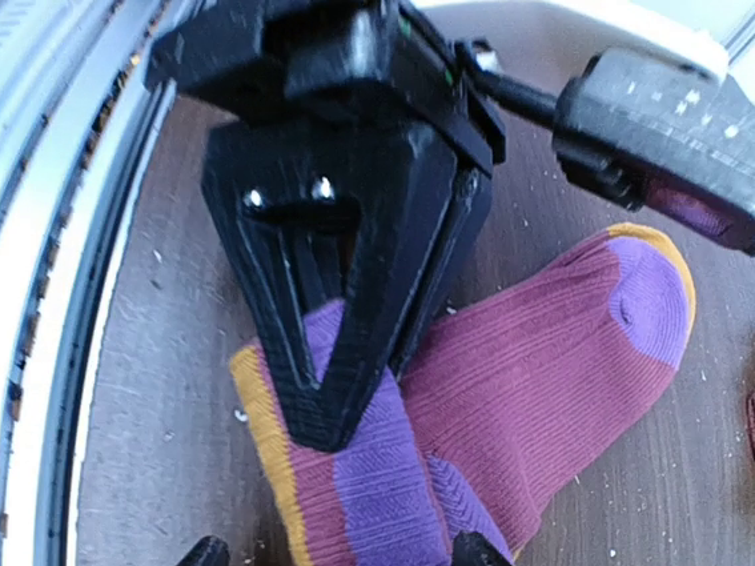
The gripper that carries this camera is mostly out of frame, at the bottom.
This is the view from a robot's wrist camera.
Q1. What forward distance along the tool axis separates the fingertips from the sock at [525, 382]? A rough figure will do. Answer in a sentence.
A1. That'd be 6 cm.

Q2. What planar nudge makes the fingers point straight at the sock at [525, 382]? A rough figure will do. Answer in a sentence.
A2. Correction is 7 cm right and 1 cm up.

